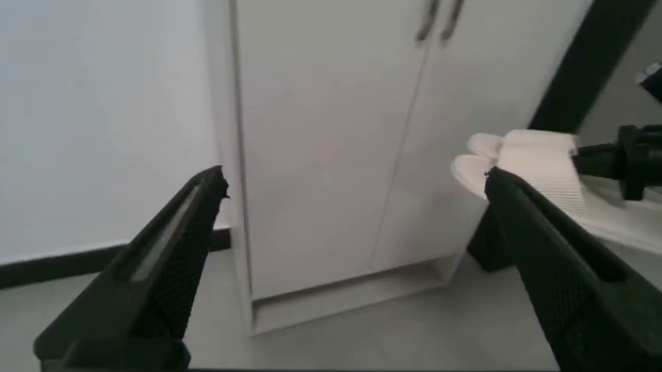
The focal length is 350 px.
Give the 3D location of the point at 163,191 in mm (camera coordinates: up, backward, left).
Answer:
(-10, -638, 312)

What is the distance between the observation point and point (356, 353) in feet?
2.17

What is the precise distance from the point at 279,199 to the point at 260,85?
0.15m

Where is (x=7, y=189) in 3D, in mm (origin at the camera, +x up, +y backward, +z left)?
(-5, -529, 506)

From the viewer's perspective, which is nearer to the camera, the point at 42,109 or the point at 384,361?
the point at 42,109

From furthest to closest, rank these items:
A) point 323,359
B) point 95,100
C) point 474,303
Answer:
1. point 474,303
2. point 323,359
3. point 95,100

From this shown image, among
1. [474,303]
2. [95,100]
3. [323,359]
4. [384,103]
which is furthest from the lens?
[474,303]

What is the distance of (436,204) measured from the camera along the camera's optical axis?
0.59 meters

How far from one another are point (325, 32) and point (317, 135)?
0.11 meters

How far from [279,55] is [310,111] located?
0.07 meters

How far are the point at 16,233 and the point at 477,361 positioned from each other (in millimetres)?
877

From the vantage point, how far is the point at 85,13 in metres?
0.44

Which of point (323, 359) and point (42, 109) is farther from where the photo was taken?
point (323, 359)

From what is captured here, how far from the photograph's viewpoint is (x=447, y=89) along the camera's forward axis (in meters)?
0.44

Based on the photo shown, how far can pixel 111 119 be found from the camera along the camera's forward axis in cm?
53.0

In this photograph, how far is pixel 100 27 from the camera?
45.8cm

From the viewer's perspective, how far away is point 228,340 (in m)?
0.64

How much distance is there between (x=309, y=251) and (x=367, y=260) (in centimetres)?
13.8

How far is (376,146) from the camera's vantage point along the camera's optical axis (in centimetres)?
45.1

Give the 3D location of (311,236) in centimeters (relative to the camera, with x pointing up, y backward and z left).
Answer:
(-7.4, -51.3, 3.0)

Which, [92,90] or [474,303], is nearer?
[92,90]

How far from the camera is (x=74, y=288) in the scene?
26.24 inches

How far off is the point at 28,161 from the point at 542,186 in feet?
2.21
